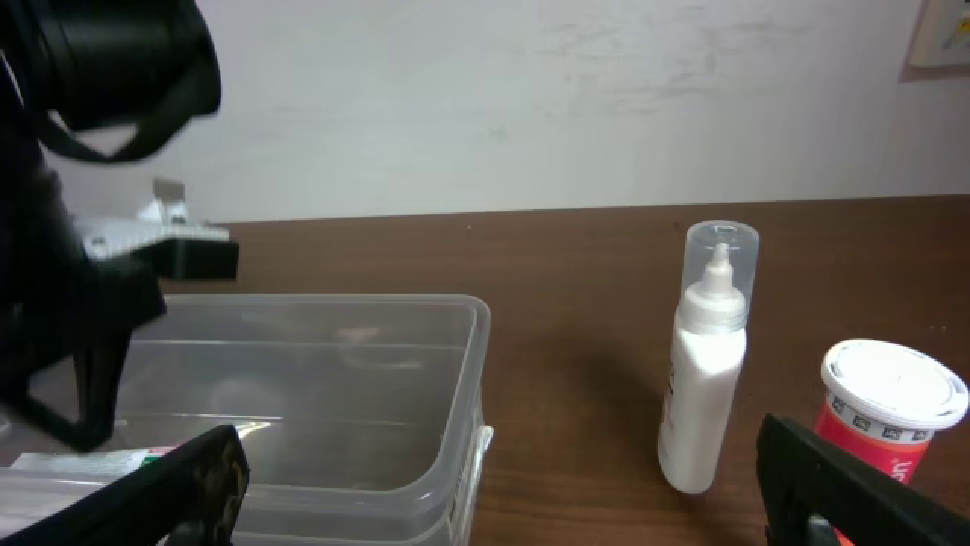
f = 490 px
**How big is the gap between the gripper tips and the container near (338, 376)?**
24.8 cm

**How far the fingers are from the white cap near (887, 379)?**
18.1 cm

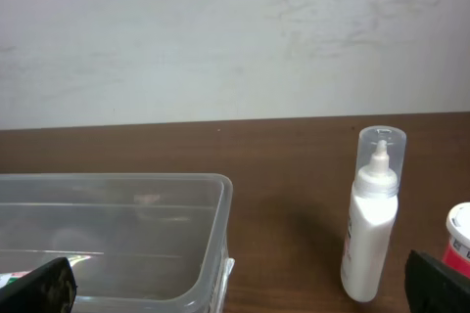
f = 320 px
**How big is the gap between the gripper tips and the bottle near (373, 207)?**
16.3 cm

